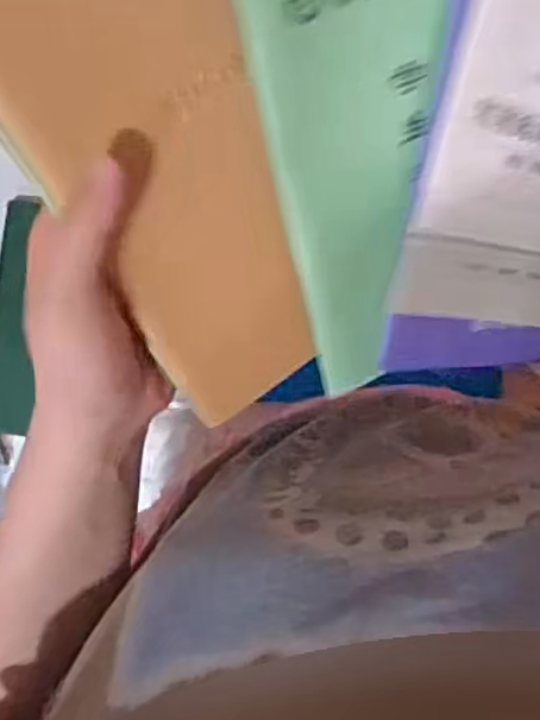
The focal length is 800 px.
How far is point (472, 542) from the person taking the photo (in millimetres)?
299

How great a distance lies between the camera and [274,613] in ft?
0.93

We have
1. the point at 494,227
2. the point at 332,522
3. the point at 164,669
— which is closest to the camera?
the point at 164,669

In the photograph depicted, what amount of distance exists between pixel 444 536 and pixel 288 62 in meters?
0.19

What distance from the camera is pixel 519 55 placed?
332mm

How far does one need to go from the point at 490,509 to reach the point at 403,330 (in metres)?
0.09

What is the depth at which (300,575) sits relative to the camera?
0.29 m

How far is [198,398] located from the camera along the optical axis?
349mm

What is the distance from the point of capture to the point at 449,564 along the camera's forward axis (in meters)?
0.29

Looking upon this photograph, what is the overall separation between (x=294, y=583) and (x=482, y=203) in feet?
0.60

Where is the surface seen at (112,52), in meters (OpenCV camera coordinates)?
(-0.059, -0.115, 0.296)

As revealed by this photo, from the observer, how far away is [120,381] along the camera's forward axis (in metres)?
0.35

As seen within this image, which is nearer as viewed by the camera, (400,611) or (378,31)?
(400,611)

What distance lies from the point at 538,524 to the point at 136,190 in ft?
0.66

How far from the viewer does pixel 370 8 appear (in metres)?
0.31

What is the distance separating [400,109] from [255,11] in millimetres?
79

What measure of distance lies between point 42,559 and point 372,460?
6.19 inches

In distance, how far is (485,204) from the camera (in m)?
0.35

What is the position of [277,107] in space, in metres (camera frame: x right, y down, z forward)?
(0.003, -0.099, 0.307)

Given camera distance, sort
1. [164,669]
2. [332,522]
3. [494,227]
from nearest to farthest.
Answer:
[164,669], [332,522], [494,227]

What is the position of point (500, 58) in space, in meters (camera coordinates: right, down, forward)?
(0.097, -0.127, 0.327)

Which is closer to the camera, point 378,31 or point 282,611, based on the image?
point 282,611
